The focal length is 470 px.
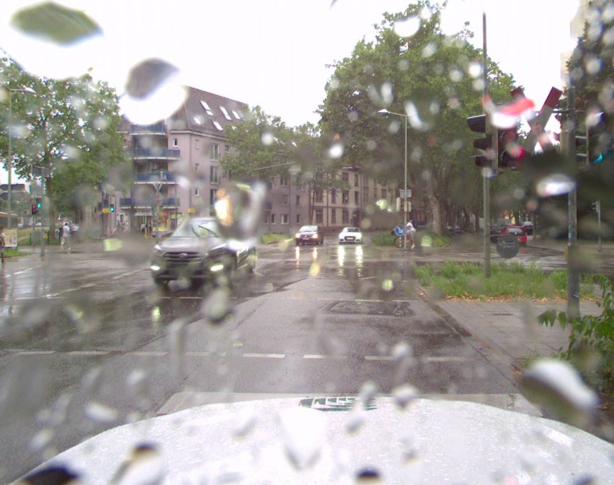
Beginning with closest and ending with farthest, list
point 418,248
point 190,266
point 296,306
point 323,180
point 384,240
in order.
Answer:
point 296,306 → point 190,266 → point 418,248 → point 384,240 → point 323,180

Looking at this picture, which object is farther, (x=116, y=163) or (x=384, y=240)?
(x=116, y=163)

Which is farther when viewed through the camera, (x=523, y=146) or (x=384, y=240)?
(x=384, y=240)

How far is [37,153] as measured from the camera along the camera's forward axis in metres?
37.7

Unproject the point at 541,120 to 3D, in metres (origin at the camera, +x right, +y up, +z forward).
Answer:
(3.52, 1.81, 6.78)

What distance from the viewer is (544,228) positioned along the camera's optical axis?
145ft

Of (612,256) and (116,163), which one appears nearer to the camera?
(612,256)

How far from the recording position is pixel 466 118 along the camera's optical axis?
7015 mm

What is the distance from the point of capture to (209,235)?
11060mm

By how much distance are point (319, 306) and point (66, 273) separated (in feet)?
31.2

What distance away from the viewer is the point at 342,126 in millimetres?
33005

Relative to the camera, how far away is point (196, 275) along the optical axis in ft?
35.9

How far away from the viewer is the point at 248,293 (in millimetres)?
9830

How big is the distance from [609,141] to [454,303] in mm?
3684

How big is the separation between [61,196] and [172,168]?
1594 centimetres

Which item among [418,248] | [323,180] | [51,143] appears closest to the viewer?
[418,248]

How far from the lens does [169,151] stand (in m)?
53.4

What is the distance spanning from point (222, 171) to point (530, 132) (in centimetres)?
5353

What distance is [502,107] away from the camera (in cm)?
684

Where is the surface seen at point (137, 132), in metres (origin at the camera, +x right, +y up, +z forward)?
(-19.00, 12.32, 53.44)

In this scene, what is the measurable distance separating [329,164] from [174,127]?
20.4 m

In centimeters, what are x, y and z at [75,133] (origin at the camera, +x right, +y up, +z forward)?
(-1712, 800, 3541)

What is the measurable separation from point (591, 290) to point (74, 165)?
34244 millimetres
